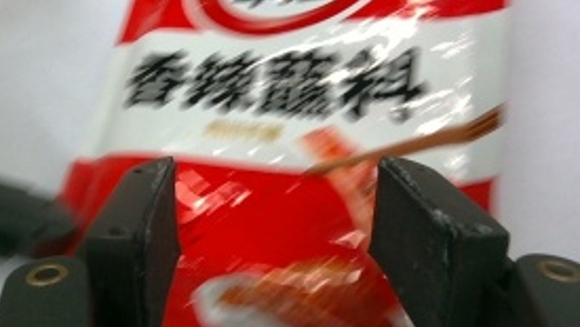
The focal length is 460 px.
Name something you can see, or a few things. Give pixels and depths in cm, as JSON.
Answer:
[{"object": "packet", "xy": [308, 93], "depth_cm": 17.2}]

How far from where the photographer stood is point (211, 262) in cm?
15.0

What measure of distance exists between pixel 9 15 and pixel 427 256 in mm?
246

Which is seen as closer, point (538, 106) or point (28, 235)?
point (28, 235)

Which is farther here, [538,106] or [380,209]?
[538,106]

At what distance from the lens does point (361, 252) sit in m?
0.144

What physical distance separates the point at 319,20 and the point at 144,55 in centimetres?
7.5

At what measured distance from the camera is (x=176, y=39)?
0.638 ft

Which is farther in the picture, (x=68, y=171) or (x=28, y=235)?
(x=68, y=171)

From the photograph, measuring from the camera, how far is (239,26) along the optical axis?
0.192 metres

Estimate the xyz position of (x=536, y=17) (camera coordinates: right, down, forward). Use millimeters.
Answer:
(96, -57, 189)

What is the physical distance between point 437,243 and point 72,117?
0.172m

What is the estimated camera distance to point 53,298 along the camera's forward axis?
2.36 inches

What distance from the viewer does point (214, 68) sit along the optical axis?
0.605 feet

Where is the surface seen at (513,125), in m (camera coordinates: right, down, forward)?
(0.078, -0.013, 0.169)

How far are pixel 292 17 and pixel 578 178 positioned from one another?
118 mm

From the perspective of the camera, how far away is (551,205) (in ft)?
0.507

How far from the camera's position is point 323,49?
0.180m
